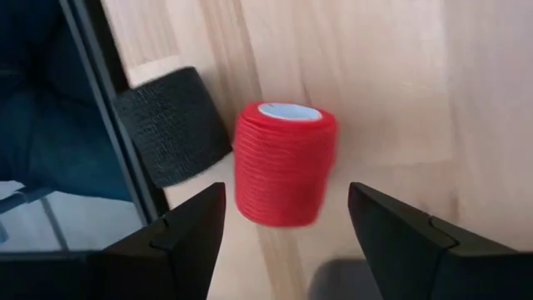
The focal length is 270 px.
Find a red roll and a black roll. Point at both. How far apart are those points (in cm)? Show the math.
Red roll: at (286, 134), depth: about 10.3 cm
Black roll: at (167, 112), depth: about 12.6 cm
Offset in the image plane: about 5.5 cm
Depth offset = 12.6 - 10.3 = 2.3 cm
Straight-line distance = sqrt(offset in the image plane^2 + depth offset^2) = sqrt(5.5^2 + 2.3^2) = 6.0 cm
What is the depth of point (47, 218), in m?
1.41
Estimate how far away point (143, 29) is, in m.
0.17
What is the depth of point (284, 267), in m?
0.18
